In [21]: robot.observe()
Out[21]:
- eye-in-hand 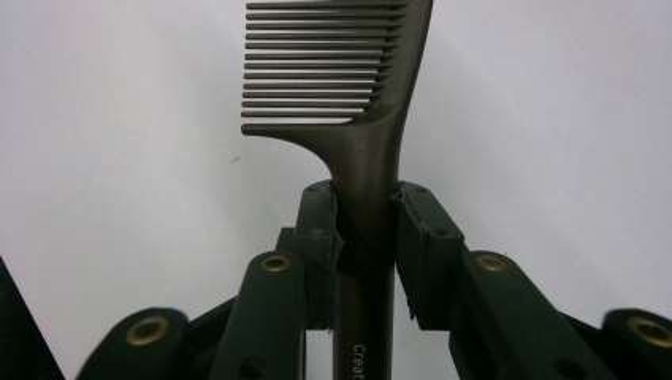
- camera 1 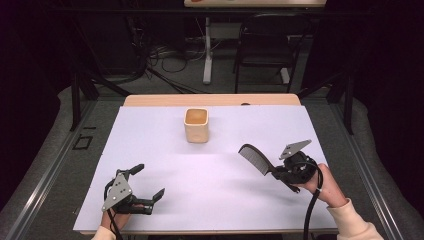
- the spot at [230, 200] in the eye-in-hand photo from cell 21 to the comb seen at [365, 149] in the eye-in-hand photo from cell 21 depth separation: 10.0 cm
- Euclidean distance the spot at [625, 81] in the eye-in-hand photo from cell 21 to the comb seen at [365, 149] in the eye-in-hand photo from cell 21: 21.5 cm
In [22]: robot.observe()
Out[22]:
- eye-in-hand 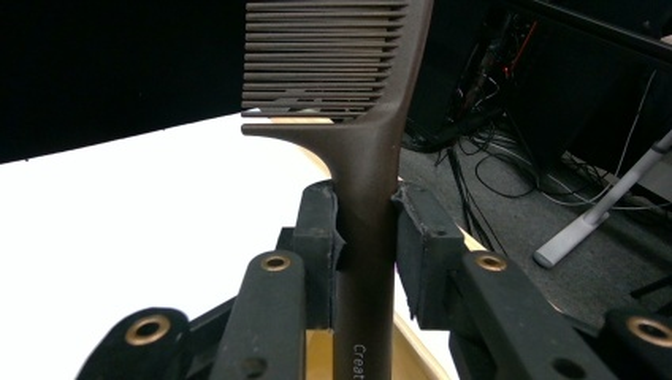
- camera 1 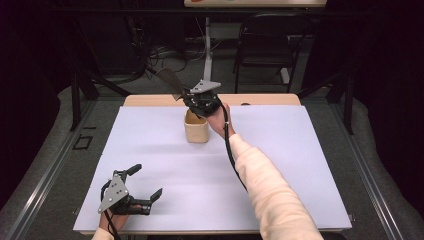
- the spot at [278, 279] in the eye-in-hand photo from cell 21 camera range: 6.3 cm
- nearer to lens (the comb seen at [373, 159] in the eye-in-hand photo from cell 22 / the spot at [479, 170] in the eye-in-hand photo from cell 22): the comb seen at [373, 159] in the eye-in-hand photo from cell 22
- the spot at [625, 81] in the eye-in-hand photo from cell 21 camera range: 20.3 cm
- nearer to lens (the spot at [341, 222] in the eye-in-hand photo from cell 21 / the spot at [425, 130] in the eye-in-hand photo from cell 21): the spot at [341, 222] in the eye-in-hand photo from cell 21
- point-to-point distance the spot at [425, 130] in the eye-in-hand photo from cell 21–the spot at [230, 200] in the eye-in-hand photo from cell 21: 11.2 cm
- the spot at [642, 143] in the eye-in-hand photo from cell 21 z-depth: 19.4 cm
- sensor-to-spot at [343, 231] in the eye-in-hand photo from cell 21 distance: 8.5 cm
